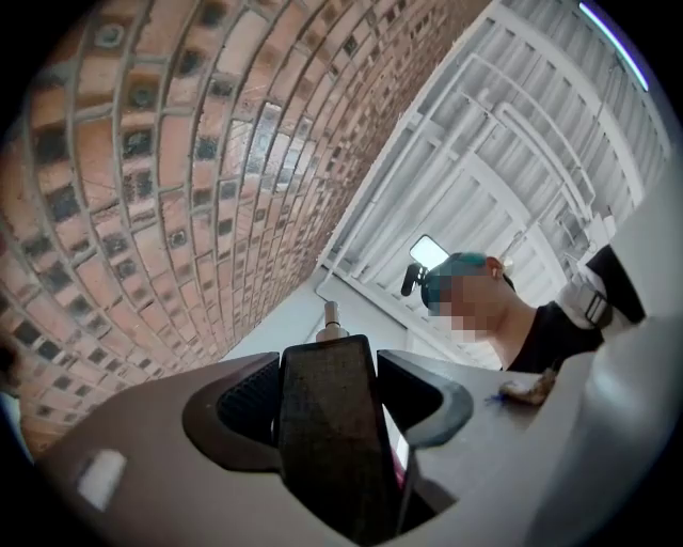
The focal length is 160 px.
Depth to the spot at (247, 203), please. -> 0.366 m or so.
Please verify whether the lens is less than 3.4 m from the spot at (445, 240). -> Yes
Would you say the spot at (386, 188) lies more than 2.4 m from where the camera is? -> No
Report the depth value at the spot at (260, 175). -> 0.341 m or so.
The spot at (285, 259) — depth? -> Maybe 0.826 m.
